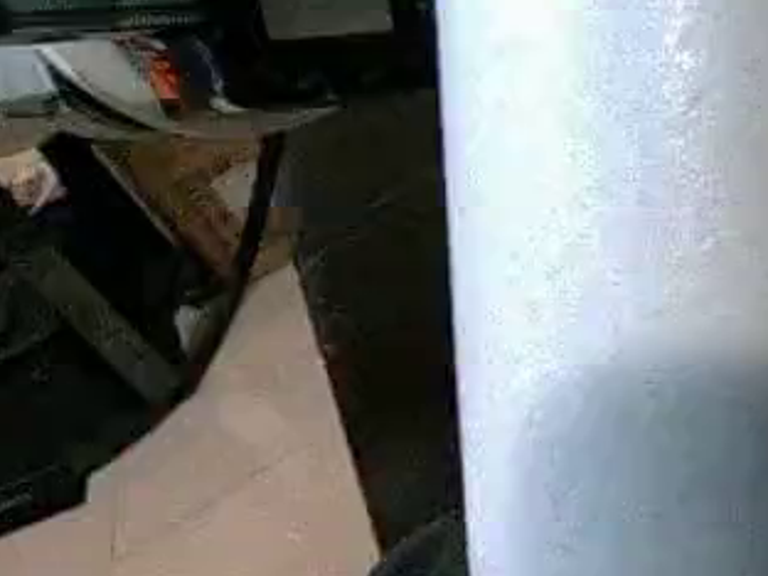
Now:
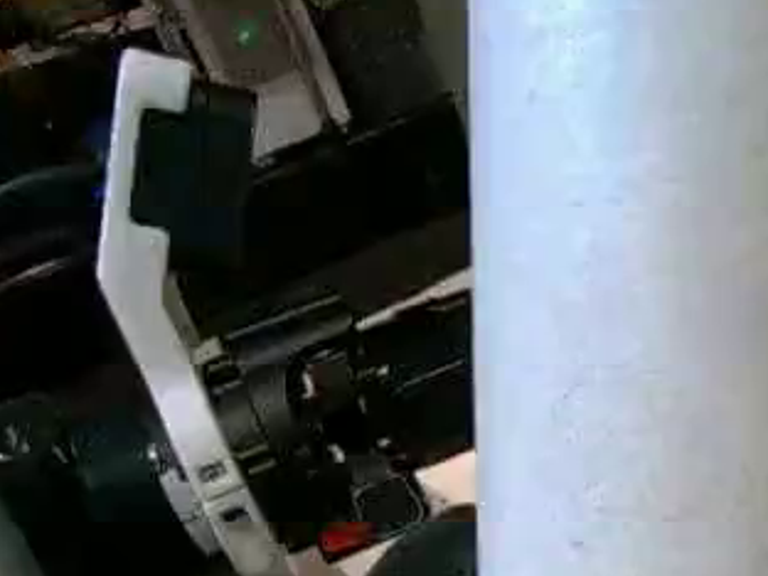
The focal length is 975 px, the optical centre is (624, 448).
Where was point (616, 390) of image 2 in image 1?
moved
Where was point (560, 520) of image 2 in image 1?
moved
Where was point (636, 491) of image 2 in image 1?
moved
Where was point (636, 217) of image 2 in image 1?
moved
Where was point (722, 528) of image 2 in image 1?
moved
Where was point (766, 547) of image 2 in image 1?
moved
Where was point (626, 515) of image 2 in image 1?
moved
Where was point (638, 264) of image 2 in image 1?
moved
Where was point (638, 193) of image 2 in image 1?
moved
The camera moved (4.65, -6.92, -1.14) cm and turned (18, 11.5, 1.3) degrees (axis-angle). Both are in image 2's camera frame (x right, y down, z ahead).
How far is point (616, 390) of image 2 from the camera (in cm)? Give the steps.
In image 1: it moved, so can't triangulate
Depth by eye ≈ 7.1 cm
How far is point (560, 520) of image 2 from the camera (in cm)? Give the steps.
In image 1: it moved, so can't triangulate
Depth by eye ≈ 7.4 cm
